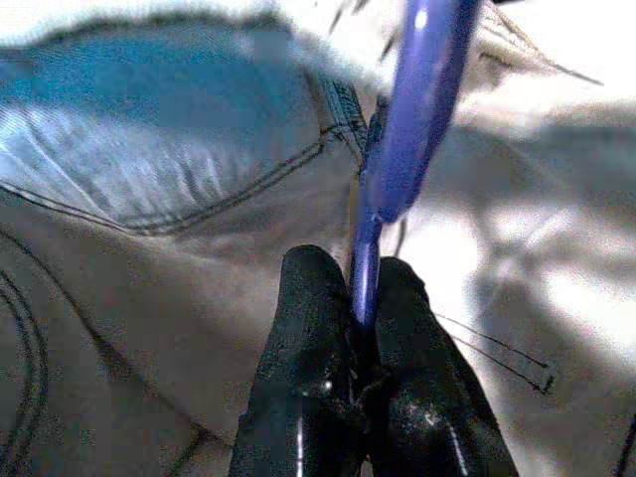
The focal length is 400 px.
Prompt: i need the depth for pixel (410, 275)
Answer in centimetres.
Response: around 7.8 centimetres

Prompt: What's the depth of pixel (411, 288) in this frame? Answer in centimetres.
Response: around 7.4 centimetres

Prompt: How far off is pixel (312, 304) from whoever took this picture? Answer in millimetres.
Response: around 69 millimetres

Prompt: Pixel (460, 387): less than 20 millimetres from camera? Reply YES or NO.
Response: NO

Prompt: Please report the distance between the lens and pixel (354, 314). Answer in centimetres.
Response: around 7.1 centimetres

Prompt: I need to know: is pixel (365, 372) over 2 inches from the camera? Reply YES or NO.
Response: YES

